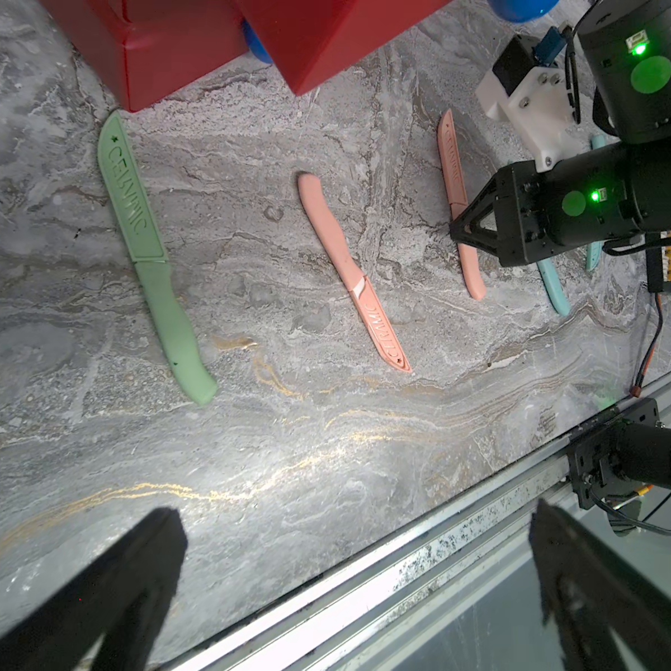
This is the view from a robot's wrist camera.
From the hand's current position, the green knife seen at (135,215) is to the left.
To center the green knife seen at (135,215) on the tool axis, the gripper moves 133 mm left and 38 mm up.
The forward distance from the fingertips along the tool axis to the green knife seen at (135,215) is 163 mm.
